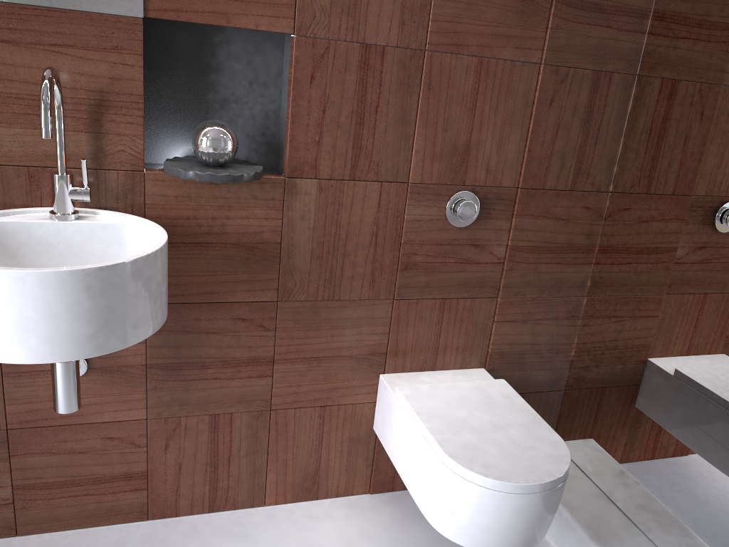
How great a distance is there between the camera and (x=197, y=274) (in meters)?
1.52

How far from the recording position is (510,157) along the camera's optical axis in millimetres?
1657

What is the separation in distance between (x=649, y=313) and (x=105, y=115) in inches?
55.1

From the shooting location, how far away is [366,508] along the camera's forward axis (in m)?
1.85

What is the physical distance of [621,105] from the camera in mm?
1697

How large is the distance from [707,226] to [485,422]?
70 cm

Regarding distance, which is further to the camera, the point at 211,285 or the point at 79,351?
the point at 211,285

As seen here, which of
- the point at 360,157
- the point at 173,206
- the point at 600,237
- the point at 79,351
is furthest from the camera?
the point at 600,237

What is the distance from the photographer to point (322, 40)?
142cm

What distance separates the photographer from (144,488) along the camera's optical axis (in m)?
1.67

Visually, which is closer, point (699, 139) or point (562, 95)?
point (699, 139)

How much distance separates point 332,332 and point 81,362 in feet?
2.02

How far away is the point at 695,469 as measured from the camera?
1510 millimetres

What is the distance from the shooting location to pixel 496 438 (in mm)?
1474

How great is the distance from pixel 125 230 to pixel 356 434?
0.87 m

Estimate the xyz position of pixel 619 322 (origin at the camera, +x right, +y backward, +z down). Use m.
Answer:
(0.71, -1.75, 0.14)

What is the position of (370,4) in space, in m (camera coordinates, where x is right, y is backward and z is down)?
(0.01, -1.42, -0.61)

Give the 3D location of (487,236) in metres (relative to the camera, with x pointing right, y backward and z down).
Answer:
(0.33, -1.72, -0.10)

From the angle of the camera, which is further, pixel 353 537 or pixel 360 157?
pixel 353 537

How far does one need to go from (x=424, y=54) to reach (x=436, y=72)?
50 mm

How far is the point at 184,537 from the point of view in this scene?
1.67 m

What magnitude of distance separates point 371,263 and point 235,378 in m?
0.46

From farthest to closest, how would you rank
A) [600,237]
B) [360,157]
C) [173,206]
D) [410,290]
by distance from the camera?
[600,237] → [410,290] → [360,157] → [173,206]
